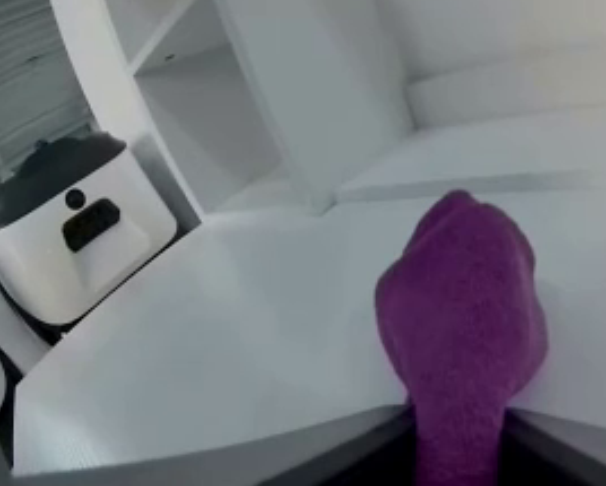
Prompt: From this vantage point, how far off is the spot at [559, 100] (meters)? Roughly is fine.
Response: 0.30 m.

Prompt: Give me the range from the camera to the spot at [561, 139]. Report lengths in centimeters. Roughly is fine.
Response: 24 cm.

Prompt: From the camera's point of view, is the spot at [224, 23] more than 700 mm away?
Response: No.

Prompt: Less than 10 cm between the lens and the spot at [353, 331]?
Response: No.

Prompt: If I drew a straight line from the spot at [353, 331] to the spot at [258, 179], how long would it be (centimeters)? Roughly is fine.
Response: 46 cm.

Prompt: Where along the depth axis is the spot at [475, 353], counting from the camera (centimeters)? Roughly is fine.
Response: 8 cm.

